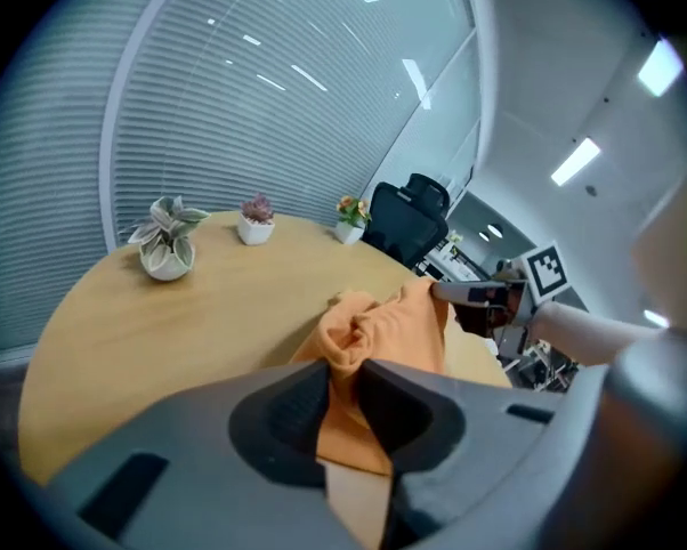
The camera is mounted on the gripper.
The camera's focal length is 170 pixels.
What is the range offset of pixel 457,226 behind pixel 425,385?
345.6 cm
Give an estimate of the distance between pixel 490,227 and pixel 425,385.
468.8 cm
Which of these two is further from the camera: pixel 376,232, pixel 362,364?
pixel 376,232
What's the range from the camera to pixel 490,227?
316.8 cm
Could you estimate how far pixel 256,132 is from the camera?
41.2 cm
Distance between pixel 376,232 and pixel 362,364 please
102.0 cm
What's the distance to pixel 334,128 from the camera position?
56.6 cm
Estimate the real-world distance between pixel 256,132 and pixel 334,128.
31.8 cm
